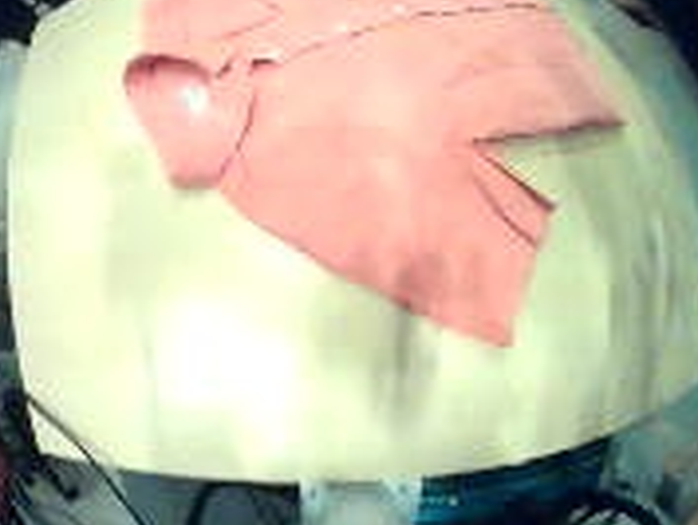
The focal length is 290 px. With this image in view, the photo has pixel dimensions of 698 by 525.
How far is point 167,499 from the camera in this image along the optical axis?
1.130 feet

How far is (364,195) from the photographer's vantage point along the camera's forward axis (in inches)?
10.71

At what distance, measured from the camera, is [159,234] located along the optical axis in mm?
248

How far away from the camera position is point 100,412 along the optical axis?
0.706 feet

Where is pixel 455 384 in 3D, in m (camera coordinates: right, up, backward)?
(0.103, -0.104, -0.263)

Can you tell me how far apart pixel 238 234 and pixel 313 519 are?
31.6 cm

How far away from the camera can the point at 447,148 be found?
27.3cm

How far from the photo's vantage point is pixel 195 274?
0.25 meters

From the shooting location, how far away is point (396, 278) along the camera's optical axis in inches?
10.41

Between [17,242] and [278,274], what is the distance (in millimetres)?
356

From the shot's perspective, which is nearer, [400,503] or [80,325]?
[80,325]

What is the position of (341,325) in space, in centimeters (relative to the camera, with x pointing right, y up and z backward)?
(-0.5, -5.3, -25.6)

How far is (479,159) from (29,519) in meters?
2.35

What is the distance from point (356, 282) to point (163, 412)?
229 mm

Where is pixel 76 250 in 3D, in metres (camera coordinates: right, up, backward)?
(-0.288, 0.031, -0.235)

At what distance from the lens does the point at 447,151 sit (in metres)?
0.27

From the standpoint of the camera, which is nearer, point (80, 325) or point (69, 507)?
point (80, 325)

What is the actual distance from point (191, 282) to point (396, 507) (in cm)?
30.4

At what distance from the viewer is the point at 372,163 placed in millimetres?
275

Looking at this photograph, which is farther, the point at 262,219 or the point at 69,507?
the point at 69,507

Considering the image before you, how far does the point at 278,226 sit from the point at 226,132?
0.351 ft
